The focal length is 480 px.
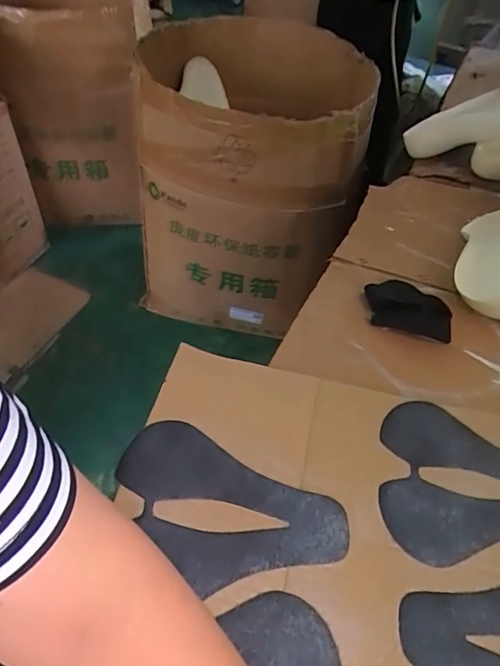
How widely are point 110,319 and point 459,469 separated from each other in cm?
139.1

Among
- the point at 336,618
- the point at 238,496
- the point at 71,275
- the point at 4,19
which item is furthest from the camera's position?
the point at 71,275

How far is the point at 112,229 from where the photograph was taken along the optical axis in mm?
1825

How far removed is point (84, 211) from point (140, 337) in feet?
1.892

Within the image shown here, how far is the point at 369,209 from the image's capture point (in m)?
1.018

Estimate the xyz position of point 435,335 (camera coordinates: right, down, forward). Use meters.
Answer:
(0.283, 0.004, 0.734)

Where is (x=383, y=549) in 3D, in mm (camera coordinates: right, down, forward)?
(138, 225, 499)

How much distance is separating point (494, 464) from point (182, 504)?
369 mm

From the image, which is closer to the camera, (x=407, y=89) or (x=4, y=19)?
(x=4, y=19)

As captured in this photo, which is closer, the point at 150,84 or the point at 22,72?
the point at 150,84

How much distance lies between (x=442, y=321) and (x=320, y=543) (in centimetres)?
41.2

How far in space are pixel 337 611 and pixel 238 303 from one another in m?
1.101

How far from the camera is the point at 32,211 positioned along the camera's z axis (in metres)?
1.662

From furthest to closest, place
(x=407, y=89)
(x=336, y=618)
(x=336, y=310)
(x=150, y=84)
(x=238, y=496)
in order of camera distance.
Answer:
1. (x=407, y=89)
2. (x=150, y=84)
3. (x=336, y=310)
4. (x=238, y=496)
5. (x=336, y=618)

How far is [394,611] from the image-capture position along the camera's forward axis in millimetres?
463

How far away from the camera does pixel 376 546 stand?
0.499 m

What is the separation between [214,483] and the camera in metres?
0.514

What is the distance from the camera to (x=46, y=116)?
1556mm

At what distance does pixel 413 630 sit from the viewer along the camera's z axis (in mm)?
454

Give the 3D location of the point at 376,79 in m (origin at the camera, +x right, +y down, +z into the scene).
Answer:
(0.315, -0.634, 1.202)

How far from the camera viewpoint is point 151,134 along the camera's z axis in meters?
1.165

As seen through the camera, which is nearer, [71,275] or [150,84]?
[150,84]

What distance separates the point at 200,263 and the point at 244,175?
333 millimetres
